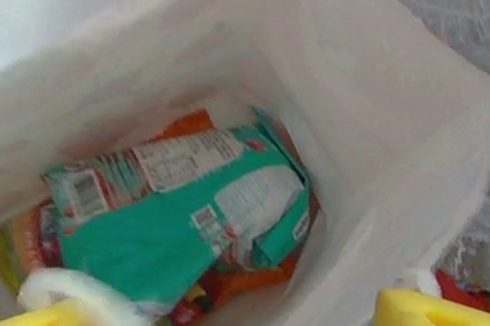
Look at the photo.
1. Which vertical rule-of-thirds line is the orange-yellow packet at pixel (13, 248) nearer to: left or right?
A: right B: left
B: left
2. If I put my fingers on the right side of the teal packet at pixel (179, 218), from the camera's view, are they between the teal packet at pixel (179, 218) and the orange-yellow packet at pixel (13, 248)?
A: no B: yes
A: no
